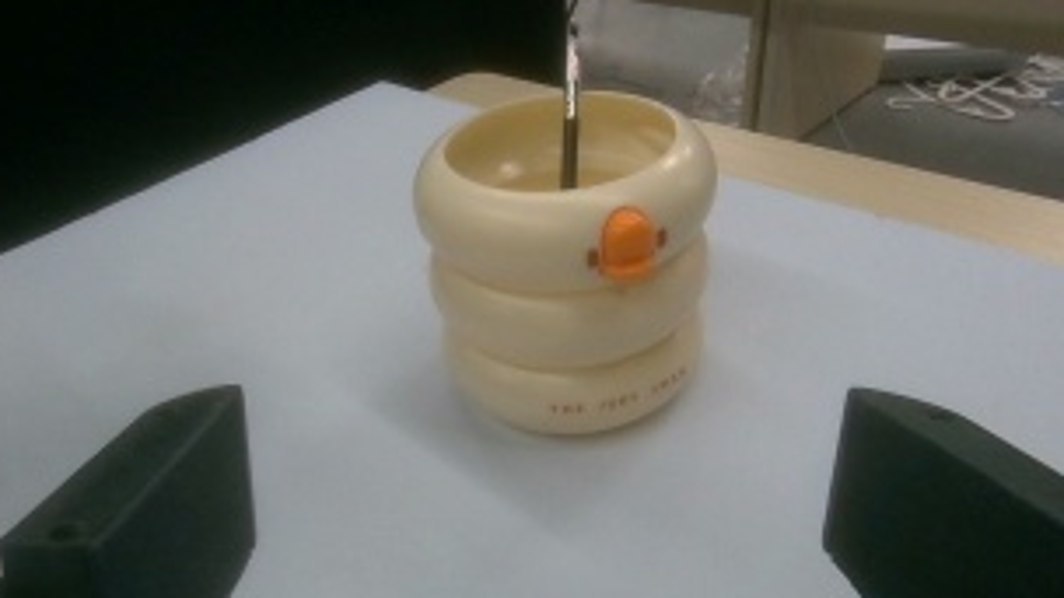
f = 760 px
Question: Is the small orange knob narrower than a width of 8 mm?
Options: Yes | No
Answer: No

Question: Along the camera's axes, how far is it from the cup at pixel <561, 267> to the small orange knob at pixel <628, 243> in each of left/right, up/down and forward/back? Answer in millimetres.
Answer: right 19 mm, up 6 mm, back 6 mm

